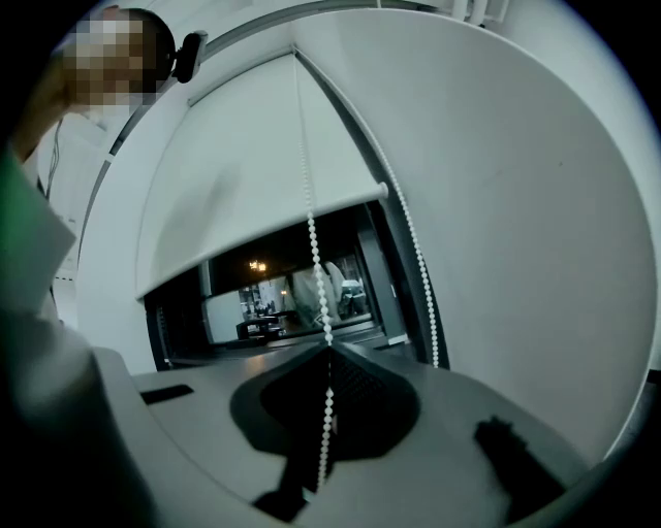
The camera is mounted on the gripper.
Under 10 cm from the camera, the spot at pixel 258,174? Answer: no
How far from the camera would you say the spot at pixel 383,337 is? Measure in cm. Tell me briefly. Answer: 24.6 cm.
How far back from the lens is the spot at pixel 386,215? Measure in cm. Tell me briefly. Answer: About 23.6 cm.
